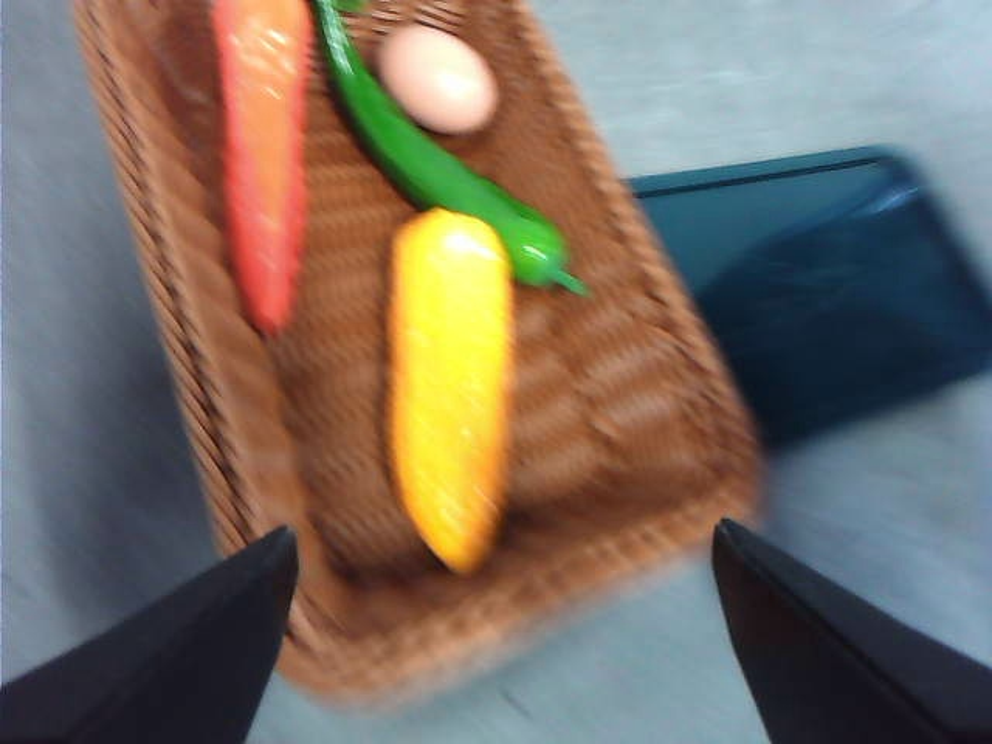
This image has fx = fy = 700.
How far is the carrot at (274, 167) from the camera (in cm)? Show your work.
Real size: about 3.1 cm
Edges: (223, 167), (304, 167)
Size in pixels = 304 - 223 = 81 px
Distance = focal length * real size / size in pixels = 700 * 3.1 / 81 = 26.8 cm
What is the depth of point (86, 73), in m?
0.335
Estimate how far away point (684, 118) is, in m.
0.438
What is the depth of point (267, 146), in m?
0.281
